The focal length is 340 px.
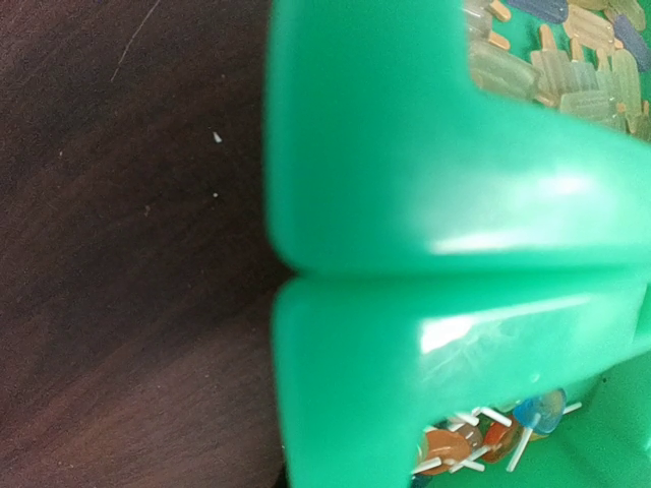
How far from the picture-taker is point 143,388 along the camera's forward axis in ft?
0.433

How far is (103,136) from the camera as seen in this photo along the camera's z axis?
110 mm

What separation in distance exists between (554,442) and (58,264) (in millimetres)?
237

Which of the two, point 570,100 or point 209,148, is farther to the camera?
point 209,148

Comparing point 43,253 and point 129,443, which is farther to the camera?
point 129,443

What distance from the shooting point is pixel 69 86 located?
0.102 metres

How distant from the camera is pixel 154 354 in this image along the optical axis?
130mm

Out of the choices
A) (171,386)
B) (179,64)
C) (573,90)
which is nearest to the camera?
(573,90)

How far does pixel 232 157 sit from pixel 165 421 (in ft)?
0.409

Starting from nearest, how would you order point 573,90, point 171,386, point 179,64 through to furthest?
point 573,90
point 179,64
point 171,386

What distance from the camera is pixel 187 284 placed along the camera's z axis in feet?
0.414

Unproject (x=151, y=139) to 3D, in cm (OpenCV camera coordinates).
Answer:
(-7.0, -4.4, 11.3)

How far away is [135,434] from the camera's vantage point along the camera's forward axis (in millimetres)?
136

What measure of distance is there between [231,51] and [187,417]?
6.24 inches

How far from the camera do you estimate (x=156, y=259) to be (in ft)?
0.402

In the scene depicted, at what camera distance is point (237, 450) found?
144mm

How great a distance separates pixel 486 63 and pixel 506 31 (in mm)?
18

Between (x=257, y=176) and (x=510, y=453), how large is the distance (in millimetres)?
154

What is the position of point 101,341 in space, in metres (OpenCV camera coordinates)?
(-0.104, 0.039, 0.125)

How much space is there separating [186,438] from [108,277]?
8.5 cm

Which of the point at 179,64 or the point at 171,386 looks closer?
the point at 179,64

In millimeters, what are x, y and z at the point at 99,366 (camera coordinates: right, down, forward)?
(-109, 52, 127)

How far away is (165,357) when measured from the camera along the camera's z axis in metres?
0.131
